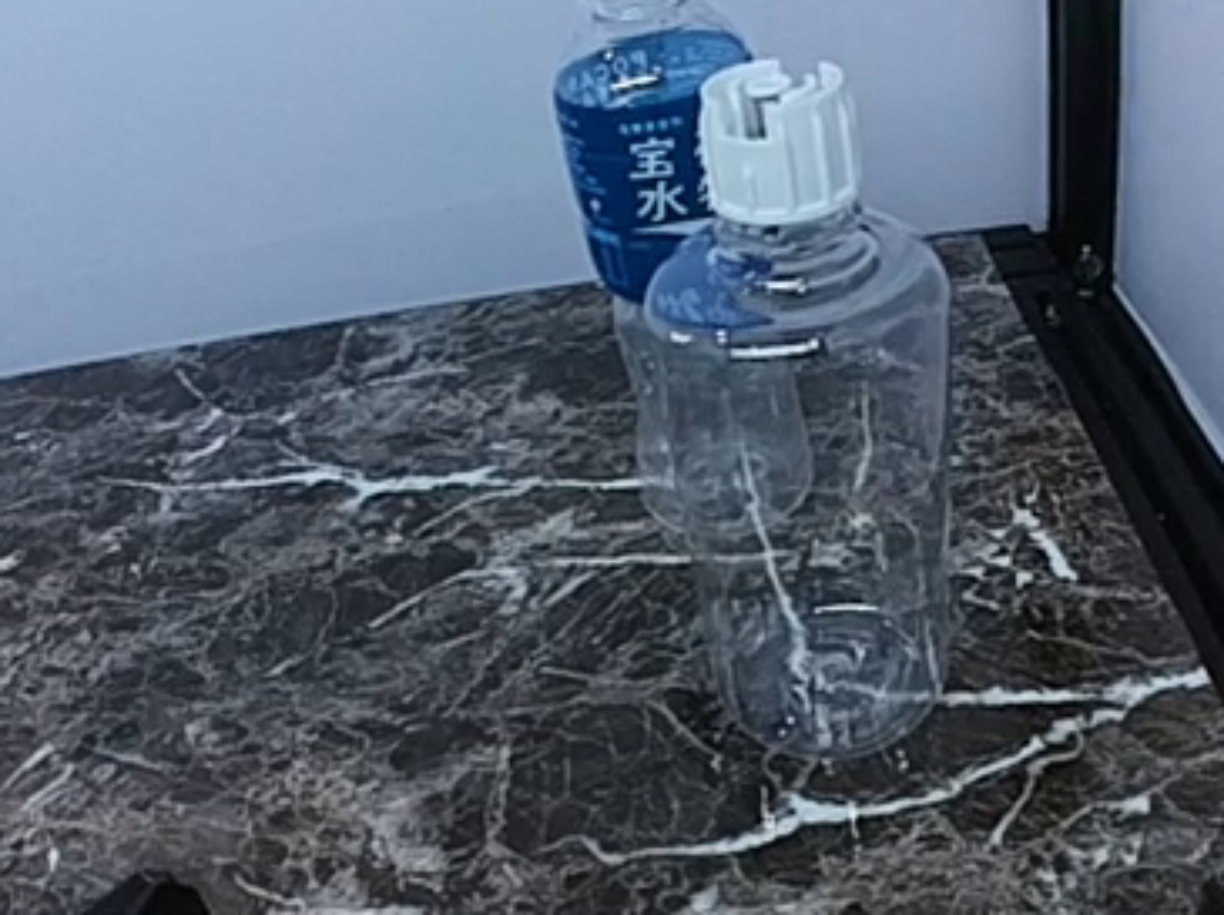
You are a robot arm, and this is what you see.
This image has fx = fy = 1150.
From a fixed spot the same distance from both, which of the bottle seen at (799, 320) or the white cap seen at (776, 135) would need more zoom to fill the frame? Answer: The white cap
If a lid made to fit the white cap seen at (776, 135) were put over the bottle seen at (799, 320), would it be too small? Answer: Yes
